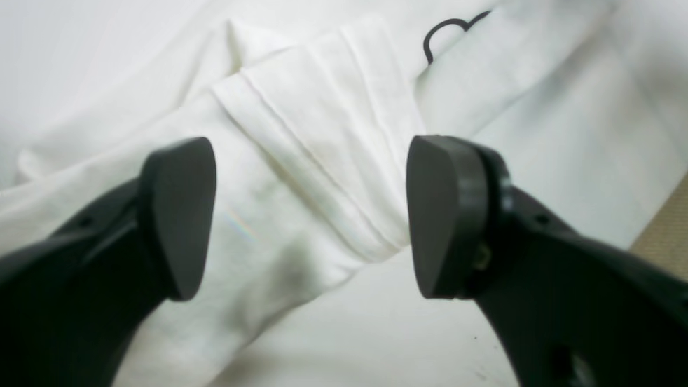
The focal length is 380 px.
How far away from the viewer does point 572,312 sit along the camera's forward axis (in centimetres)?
6.7

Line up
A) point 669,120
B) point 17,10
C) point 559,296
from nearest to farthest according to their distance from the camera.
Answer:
point 559,296 < point 17,10 < point 669,120

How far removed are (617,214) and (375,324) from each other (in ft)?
0.584

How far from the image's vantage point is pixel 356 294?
22.1 cm

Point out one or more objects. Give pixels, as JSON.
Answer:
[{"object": "T-shirt", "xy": [355, 139]}]

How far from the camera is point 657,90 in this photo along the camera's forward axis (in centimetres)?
26.3

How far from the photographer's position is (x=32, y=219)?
188 millimetres

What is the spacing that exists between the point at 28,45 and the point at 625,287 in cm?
25.7

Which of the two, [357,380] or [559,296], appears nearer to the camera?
[559,296]

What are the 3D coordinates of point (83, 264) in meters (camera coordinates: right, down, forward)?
(-0.047, 0.013, 0.065)

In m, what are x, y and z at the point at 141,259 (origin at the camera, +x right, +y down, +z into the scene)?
(-0.044, 0.014, 0.080)

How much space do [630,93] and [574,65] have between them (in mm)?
45

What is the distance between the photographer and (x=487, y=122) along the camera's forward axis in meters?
0.240

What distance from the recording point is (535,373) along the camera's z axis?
0.076 m

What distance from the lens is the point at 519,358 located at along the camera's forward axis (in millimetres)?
81

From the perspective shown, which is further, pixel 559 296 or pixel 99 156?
pixel 99 156

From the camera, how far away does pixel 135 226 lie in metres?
0.077

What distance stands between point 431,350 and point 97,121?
0.225m
